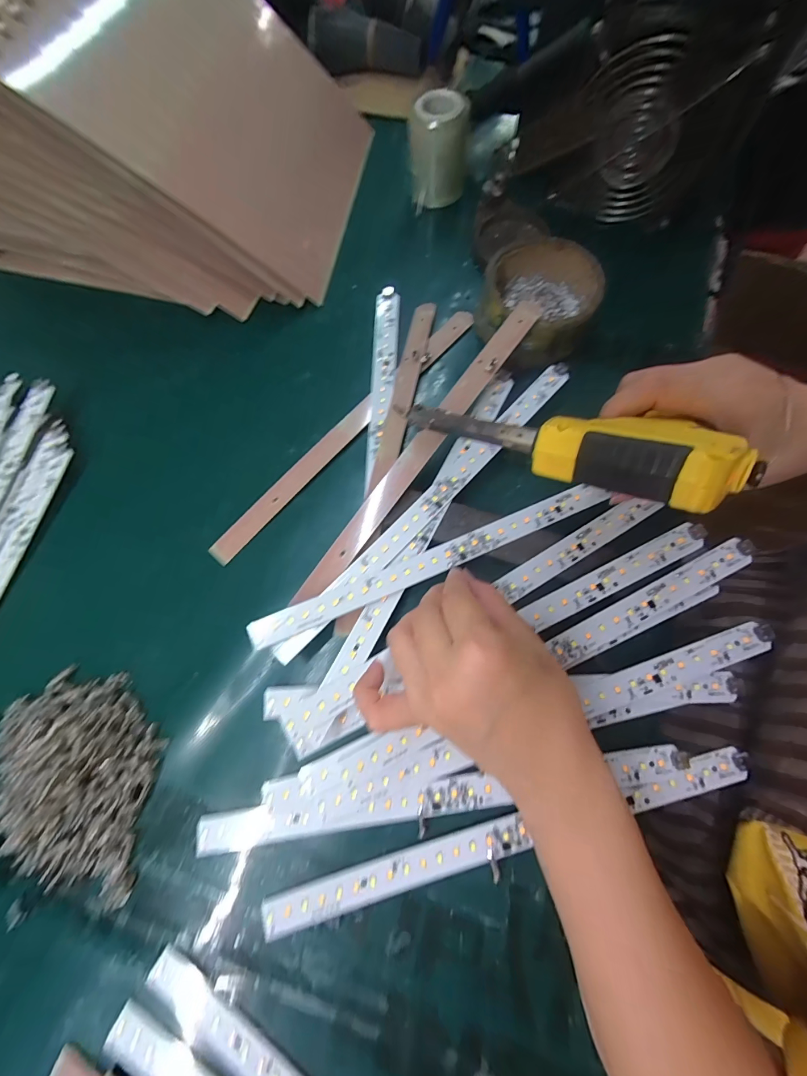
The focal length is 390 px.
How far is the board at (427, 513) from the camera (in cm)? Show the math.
Endpoints: (511, 387), (281, 663)
Physical size: about 24.8 cm
Size in the image = sqrt((511 - 281)^2 + (663 - 387)^2) = 359 px
Distance from the camera = focal length * physical size / size in the image = 390 * 24.8 / 359 = 26.9 cm
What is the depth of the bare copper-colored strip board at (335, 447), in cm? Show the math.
Endpoints: (213, 558), (466, 314)
Physical size: about 27.9 cm
Size in the image = sqrt((466 - 213)^2 + (558 - 314)^2) = 351 px
Distance from the camera = focal length * physical size / size in the image = 390 * 27.9 / 351 = 31.0 cm
